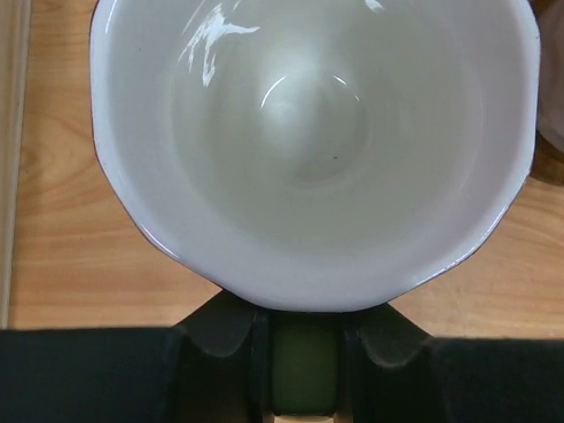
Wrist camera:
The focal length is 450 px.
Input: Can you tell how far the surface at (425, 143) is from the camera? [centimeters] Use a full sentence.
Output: The camera is separated from the surface at (425, 143) by 9.9cm.
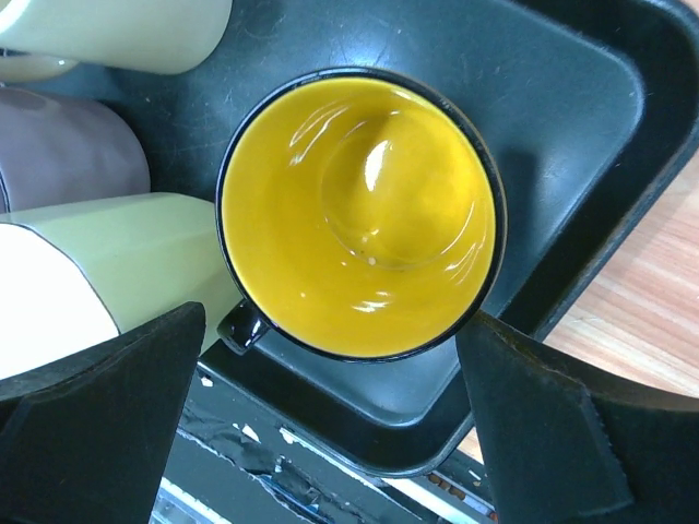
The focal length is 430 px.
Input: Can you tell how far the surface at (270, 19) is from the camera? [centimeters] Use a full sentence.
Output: The camera is separated from the surface at (270, 19) by 19.7cm.
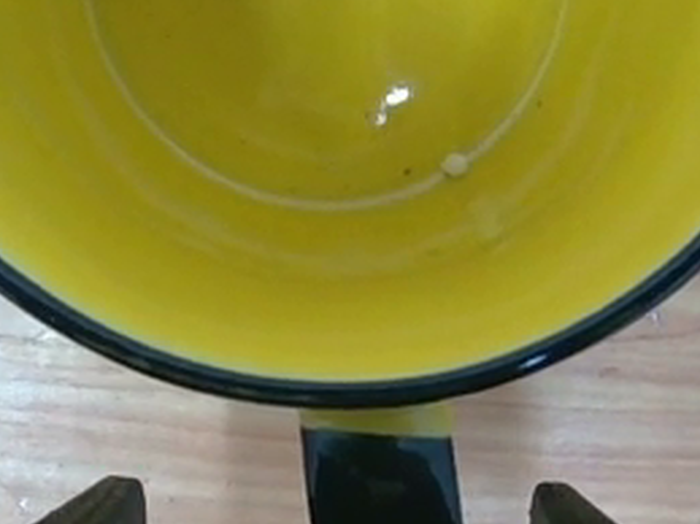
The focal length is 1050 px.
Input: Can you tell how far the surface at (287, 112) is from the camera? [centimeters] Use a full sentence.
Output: The camera is separated from the surface at (287, 112) by 16.5cm.
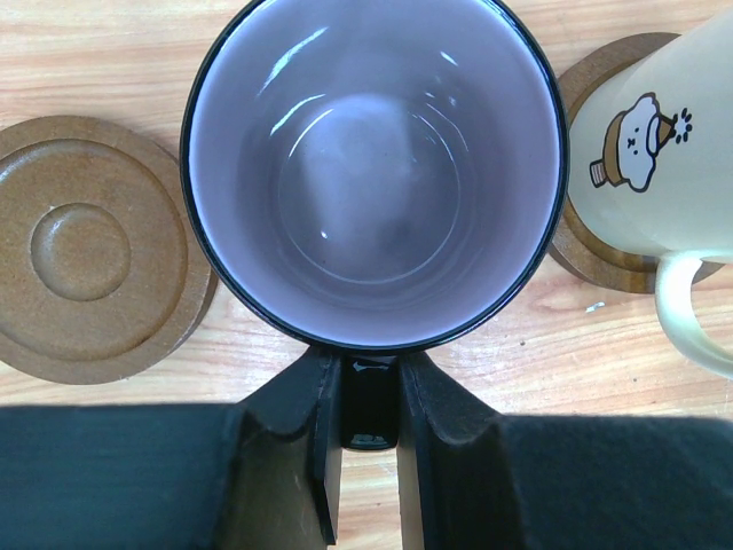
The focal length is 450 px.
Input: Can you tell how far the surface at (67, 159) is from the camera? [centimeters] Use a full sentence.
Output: The camera is separated from the surface at (67, 159) by 17.8cm.
